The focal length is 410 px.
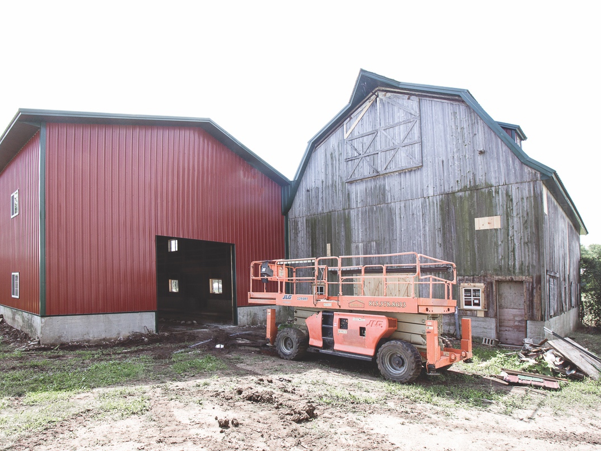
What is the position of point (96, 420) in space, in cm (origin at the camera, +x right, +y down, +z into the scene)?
(-307, 294, 605)

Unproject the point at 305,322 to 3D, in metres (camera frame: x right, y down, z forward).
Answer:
(0.12, 2.60, 11.01)

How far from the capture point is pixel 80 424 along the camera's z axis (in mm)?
5920

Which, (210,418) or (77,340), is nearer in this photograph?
(210,418)

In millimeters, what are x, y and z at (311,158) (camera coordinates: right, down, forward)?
(492, -3122, 19122)

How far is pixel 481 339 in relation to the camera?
44.4 feet

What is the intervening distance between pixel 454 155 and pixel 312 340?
8.46 meters

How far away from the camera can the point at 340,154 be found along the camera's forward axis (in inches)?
703

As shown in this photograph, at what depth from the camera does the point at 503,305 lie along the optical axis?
43.9 feet

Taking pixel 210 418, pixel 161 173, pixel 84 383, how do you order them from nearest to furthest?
pixel 210 418 < pixel 84 383 < pixel 161 173

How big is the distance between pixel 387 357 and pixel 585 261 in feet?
60.6

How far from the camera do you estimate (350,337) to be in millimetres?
9663

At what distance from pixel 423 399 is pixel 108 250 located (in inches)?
438

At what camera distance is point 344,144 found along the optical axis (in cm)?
1773

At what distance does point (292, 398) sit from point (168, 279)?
23297 millimetres

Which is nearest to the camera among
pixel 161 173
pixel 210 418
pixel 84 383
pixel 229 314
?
pixel 210 418

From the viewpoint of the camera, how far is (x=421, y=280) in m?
14.6

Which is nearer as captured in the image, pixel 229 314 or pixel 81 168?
pixel 81 168

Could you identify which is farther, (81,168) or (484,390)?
(81,168)

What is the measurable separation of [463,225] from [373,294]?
4123 millimetres

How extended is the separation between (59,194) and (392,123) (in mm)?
12278

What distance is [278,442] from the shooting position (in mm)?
5423

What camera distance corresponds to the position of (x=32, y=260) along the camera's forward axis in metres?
13.4
